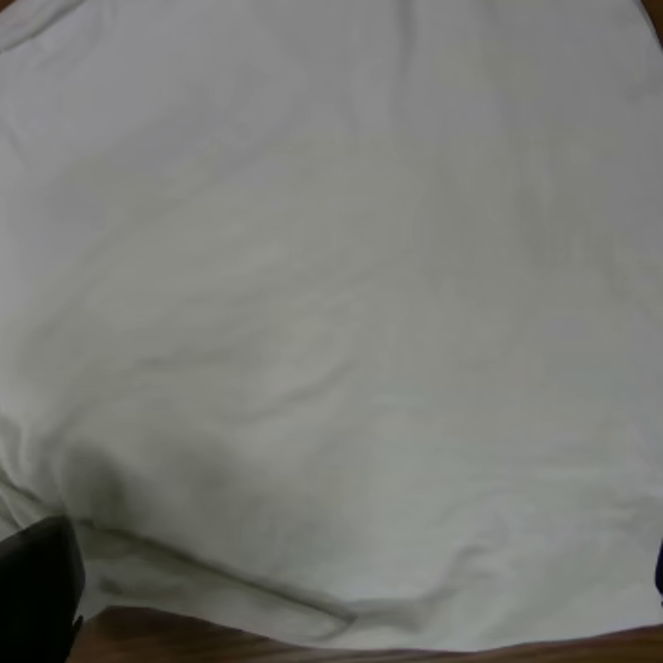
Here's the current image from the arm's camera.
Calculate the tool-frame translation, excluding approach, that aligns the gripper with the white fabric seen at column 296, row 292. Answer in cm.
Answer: 5.0 cm to the left / 5.3 cm down
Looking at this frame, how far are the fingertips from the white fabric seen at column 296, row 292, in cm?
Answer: 25.8 cm
